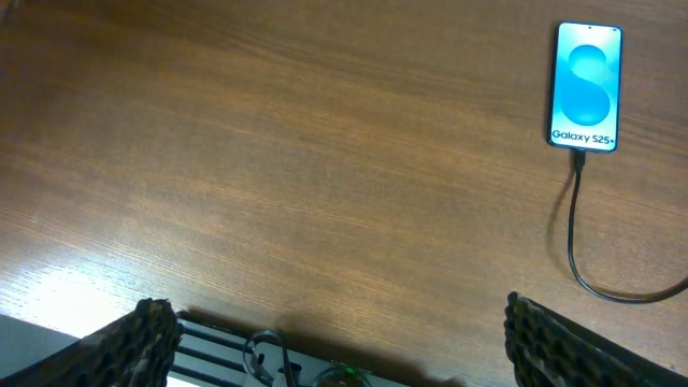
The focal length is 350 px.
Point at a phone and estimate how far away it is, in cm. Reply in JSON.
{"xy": [586, 73], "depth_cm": 41.0}
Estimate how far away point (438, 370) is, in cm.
37.7
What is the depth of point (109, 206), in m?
0.415
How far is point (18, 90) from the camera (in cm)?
44.0
